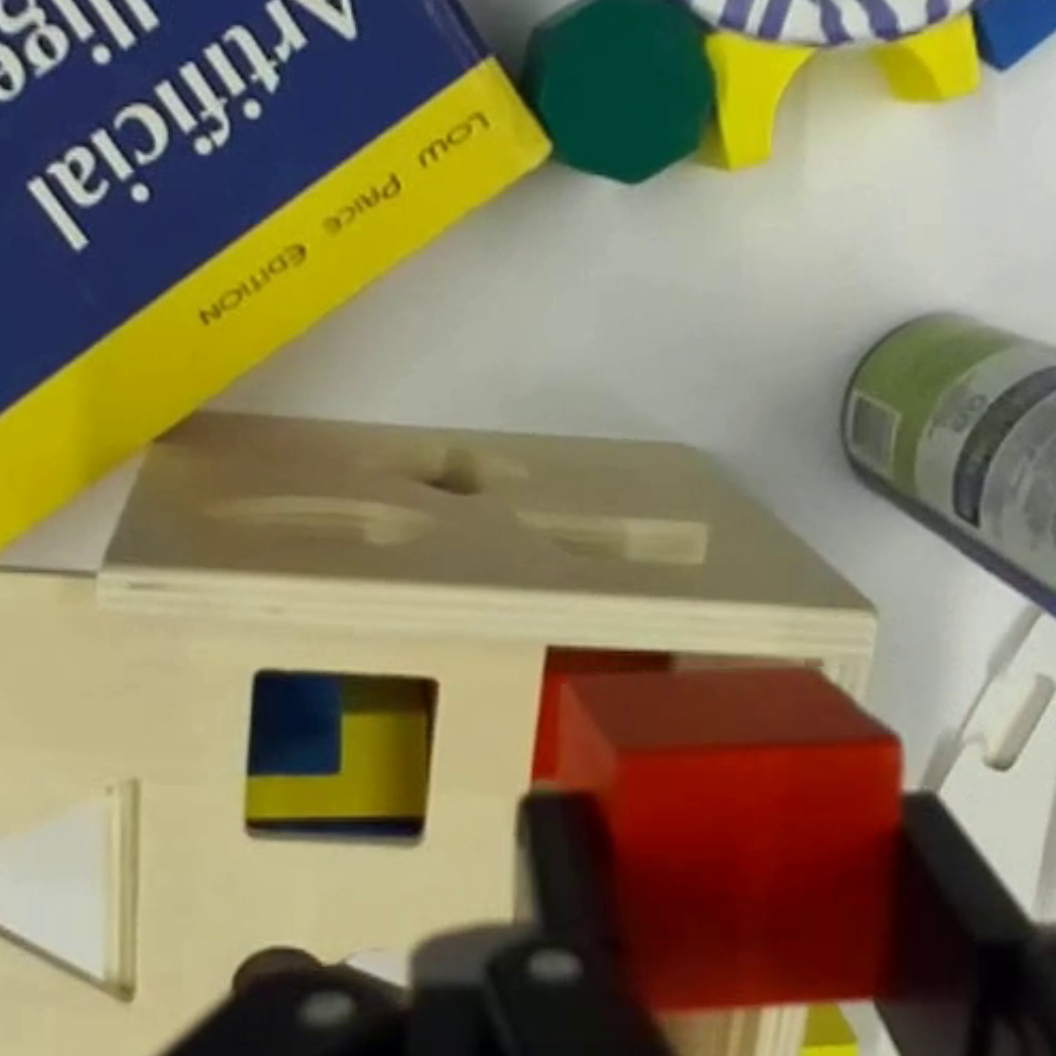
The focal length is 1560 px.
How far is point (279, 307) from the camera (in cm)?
34.4
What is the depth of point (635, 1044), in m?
0.114
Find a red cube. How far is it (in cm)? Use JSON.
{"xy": [759, 867], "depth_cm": 15.7}
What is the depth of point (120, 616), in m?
0.280
